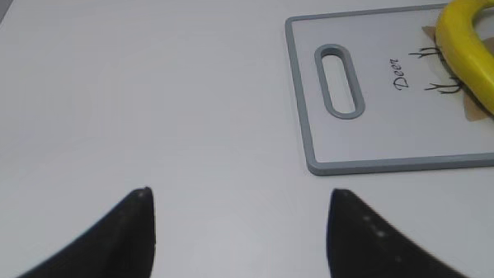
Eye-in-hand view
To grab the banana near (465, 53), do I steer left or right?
right

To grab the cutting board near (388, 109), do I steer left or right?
right

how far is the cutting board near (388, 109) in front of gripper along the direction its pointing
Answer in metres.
0.283m

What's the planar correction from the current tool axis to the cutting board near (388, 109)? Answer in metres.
right 0.156m / down 0.074m

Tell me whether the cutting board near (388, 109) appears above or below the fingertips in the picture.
above

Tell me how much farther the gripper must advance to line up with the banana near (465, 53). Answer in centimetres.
29.8cm

